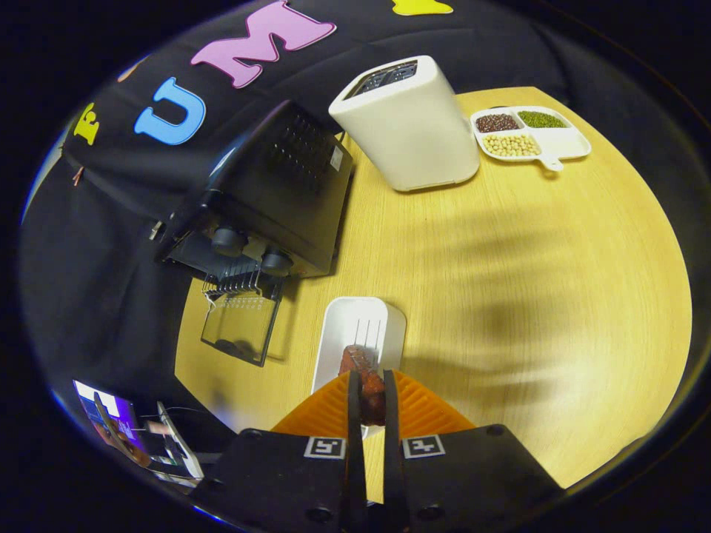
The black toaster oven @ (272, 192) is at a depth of 0.23 meters.
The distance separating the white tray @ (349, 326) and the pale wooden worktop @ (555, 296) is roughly 0.21 meters.
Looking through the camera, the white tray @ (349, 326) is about 0.25 meters away.
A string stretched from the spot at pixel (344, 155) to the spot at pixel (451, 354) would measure 0.36 meters.
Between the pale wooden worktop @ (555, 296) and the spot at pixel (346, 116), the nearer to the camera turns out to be the pale wooden worktop @ (555, 296).
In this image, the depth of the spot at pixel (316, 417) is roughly 0.08 meters.
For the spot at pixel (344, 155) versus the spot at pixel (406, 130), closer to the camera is the spot at pixel (406, 130).
